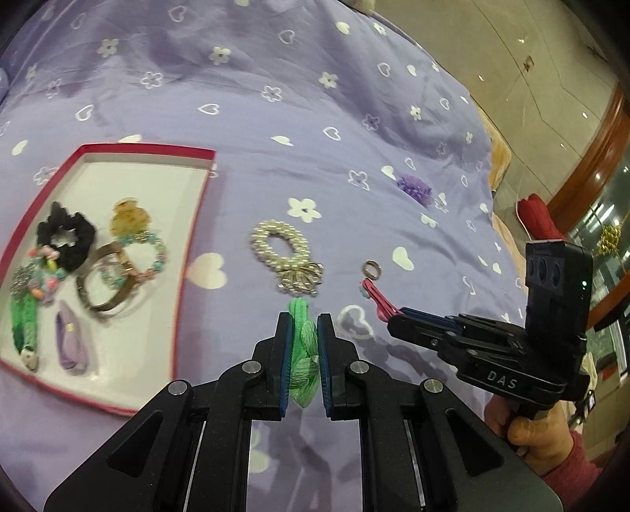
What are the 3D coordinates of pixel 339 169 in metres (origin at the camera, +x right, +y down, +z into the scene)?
(0.058, -0.148, 0.379)

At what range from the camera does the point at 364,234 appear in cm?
31.4

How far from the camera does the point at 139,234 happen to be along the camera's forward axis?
0.193 m

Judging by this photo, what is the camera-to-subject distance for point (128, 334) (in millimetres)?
143

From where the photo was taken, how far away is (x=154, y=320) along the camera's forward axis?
0.159 metres

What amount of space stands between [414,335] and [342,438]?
9.3cm

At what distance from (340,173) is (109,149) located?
357 millimetres

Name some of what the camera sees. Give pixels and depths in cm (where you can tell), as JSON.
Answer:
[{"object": "red-rimmed tray", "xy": [193, 232]}, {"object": "pearl bracelet", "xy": [282, 244]}, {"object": "lilac bedspread", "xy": [354, 130], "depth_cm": 48.8}, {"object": "purple pompom", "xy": [414, 189], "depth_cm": 43.1}, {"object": "small metal ring", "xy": [372, 270]}]

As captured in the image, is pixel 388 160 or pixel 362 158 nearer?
pixel 362 158

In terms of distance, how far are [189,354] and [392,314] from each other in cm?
15.7

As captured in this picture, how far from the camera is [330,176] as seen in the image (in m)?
0.359

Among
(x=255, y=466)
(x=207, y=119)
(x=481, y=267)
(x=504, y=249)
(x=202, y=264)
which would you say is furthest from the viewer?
(x=504, y=249)

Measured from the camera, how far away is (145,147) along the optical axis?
244 millimetres

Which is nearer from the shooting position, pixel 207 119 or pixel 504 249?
pixel 207 119

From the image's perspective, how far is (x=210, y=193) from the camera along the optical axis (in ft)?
0.857

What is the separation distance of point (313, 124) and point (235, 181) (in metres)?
0.253

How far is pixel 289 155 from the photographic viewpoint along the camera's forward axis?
35.0 centimetres

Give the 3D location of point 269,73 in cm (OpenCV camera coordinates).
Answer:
(-7.2, -38.9, 39.5)
